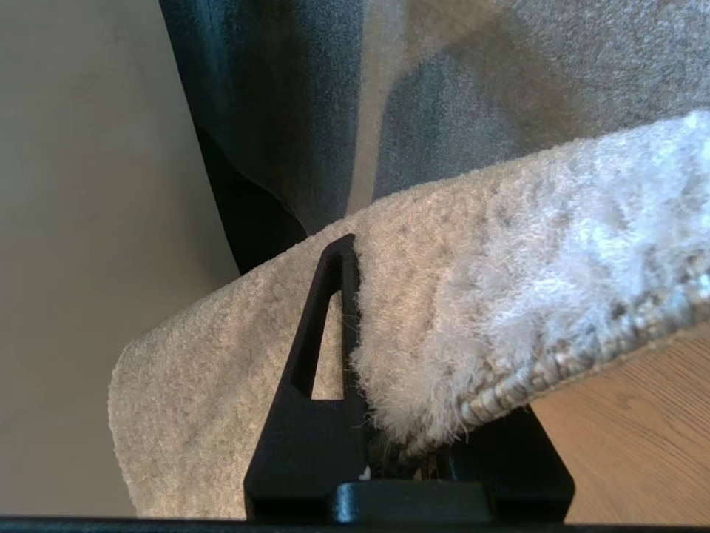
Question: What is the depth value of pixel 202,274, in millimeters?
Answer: Roughly 324 mm from the viewpoint.

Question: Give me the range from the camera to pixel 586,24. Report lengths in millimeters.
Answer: Maybe 200 mm.

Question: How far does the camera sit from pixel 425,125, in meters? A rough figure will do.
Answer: 0.30 m or so.

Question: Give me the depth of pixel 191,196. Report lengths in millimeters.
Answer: Roughly 275 mm.

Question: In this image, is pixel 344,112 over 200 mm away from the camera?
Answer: yes

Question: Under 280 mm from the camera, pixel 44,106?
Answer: yes

